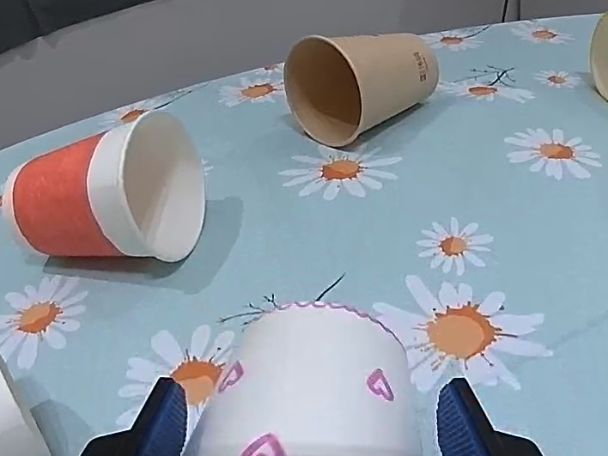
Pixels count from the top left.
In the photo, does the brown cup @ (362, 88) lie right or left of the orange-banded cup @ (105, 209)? right
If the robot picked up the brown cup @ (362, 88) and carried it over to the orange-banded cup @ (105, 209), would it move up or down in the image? down
